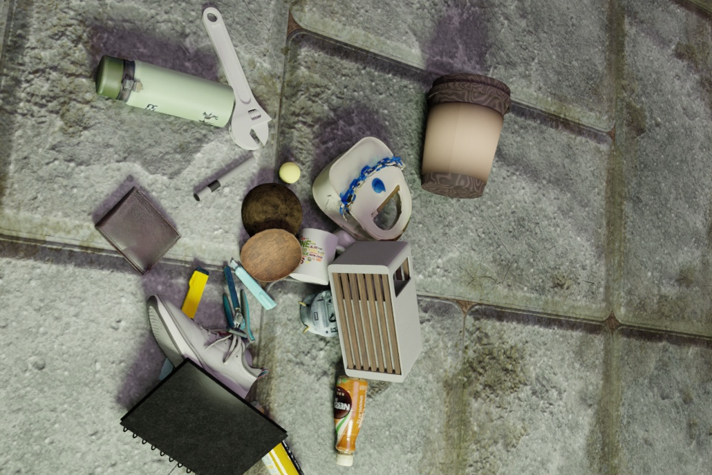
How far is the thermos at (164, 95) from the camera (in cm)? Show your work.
Edges: (96, 73), (233, 109)
Real span across the line of sight: about 24.4 cm
Span in pixels = sqrt((233 - 96)^2 + (109 - 73)^2) = 142 px
Focal length: about 630 px
Distance from the camera = focal length * real span / span in pixels = 630 * 24.4 / 142 = 108.3 cm
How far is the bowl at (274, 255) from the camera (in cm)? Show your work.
Edges: (239, 255), (302, 255)
Real span across the line of sight: about 11.4 cm
Span in pixels = 302 - 239 = 63 px
Distance from the camera = focal length * real span / span in pixels = 630 * 11.4 / 63 = 114.0 cm
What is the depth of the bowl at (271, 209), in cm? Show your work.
Edges: (240, 210), (302, 210)
Real span across the line of sight: about 11.5 cm
Span in pixels = 302 - 240 = 62 px
Distance from the camera = focal length * real span / span in pixels = 630 * 11.5 / 62 = 116.9 cm
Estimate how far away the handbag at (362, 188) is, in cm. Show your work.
Edges: (366, 136), (366, 240)
Real span across the line of sight: about 20.2 cm
Span in pixels = 240 - 136 = 104 px
Distance from the camera = focal length * real span / span in pixels = 630 * 20.2 / 104 = 122.4 cm
